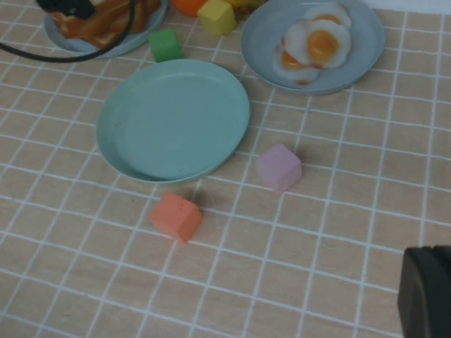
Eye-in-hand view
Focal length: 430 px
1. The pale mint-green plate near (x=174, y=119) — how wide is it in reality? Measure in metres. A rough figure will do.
Maybe 0.19 m.
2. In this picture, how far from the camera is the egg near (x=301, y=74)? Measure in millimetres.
Its depth is about 533 mm.
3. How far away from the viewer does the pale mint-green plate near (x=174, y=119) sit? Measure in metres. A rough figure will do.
Approximately 0.54 m.
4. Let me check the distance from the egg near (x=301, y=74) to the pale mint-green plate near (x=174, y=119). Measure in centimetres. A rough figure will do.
Roughly 17 cm in a straight line.
